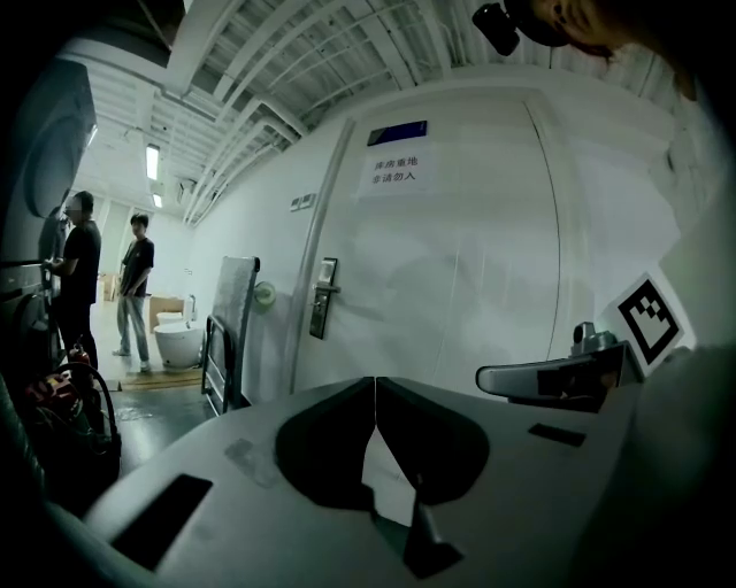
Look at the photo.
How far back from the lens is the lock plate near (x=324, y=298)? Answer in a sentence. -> From the look of it, the lock plate near (x=324, y=298) is 67.3 cm from the camera.
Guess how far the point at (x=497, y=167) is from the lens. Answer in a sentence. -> The point at (x=497, y=167) appears at a camera distance of 43.0 cm.
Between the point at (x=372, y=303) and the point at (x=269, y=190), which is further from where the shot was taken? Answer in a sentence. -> Measured from the camera, the farther of the point at (x=269, y=190) and the point at (x=372, y=303) is the point at (x=269, y=190).
